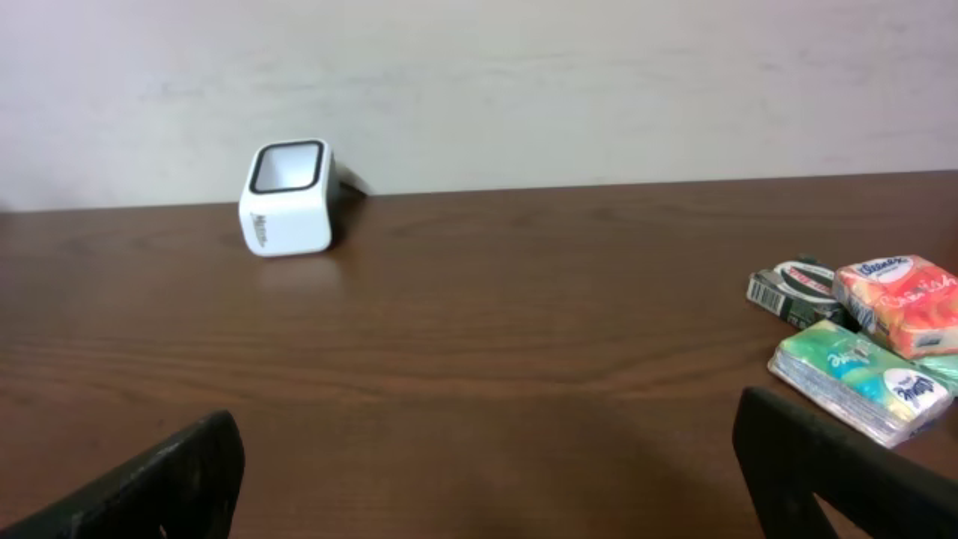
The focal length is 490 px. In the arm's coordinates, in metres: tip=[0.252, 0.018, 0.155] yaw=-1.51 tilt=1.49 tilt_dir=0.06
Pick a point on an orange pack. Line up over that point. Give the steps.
Orange pack: pixel (903, 300)
Going straight down, the gripper lands: below the picture
Error right in the picture ≈ 0.259 m
Error up in the picture ≈ 0.187 m
Picture right, in the arm's axes = (cos(yaw), sin(yaw)) = (cos(-1.51), sin(-1.51)) = (0.061, -0.998)
Picture up, in the arm's axes = (-sin(yaw), cos(yaw)) = (0.998, 0.061)
Move = error right × picture right + error up × picture up = 0.259 × (0.061, -0.998) + 0.187 × (0.998, 0.061) = (0.202, -0.247) m
New position = tip + move = (0.252, 0.018) + (0.202, -0.247) = (0.454, -0.229) m
Length of the move = √(0.202² + (-0.247)²) = 0.319 m
Lined up to begin with (within 0.02 m)? 0.319 ≥ 0.02, so no
